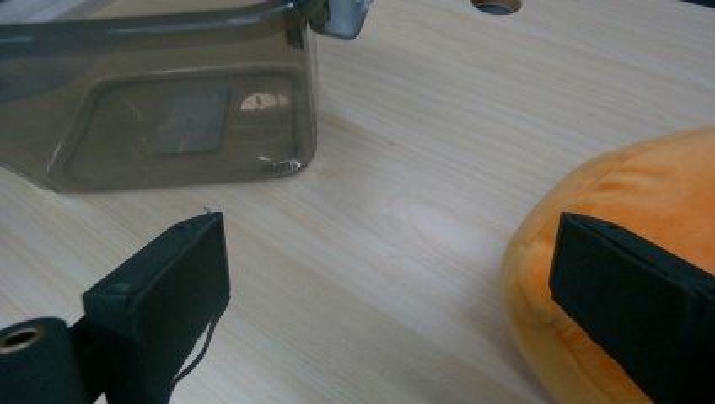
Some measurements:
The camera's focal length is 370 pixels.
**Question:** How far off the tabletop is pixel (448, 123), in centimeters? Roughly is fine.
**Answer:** 0

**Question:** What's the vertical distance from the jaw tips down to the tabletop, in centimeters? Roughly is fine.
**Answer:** 11

